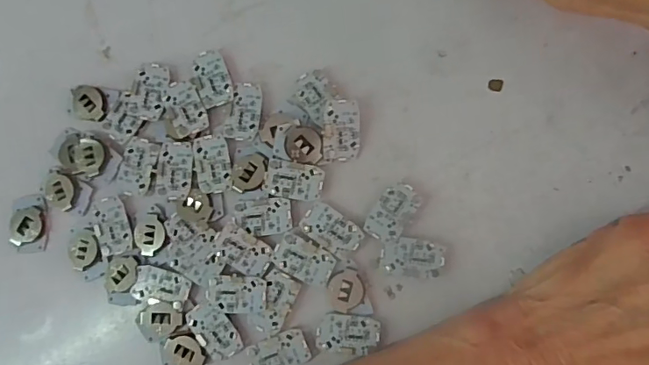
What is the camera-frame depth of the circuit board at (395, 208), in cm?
23.8
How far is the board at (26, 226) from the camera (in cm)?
25.8
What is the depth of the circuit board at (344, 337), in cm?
23.3
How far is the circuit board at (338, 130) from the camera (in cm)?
24.1
